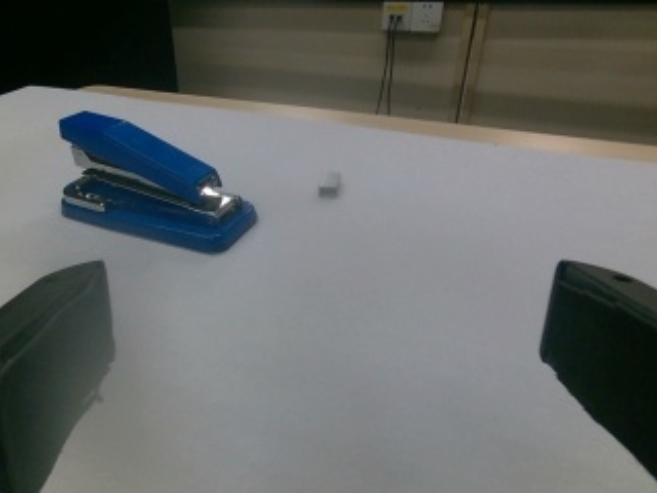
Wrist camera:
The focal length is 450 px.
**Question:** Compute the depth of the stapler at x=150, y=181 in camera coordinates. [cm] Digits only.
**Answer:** 26.5

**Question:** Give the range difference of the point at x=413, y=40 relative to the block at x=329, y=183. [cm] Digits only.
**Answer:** 106.7

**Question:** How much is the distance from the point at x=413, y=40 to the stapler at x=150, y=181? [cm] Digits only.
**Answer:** 130.9

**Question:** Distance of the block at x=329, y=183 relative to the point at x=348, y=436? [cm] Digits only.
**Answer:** 18.8

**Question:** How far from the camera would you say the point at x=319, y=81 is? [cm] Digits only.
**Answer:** 150.1

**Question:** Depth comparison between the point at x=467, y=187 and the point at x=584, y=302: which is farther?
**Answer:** point at x=467, y=187

